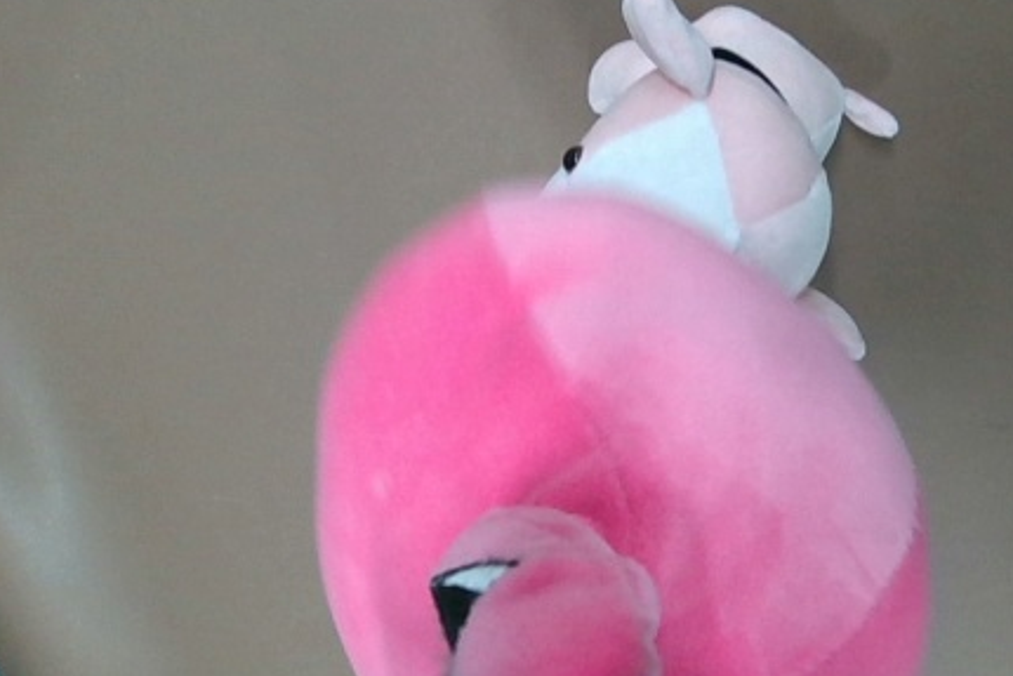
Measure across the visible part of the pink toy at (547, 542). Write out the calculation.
Actual size ≈ 11.4 cm
Edge pixels: (343, 637), (871, 394)
Apparent size = sqrt((871 - 343)^2 + (637 - 394)^2) = 581 px
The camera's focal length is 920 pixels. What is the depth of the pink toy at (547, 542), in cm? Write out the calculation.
Depth = focal length * actual size / apparent size = 920 * 11.4 / 581 = 18.1 cm
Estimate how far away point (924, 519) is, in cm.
56.3
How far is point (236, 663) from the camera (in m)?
0.599
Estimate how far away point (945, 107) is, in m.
0.459
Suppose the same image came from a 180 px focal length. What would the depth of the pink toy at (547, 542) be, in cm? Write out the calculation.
Depth = focal length * actual size / apparent size = 180 * 11.4 / 581 = 3.5 cm
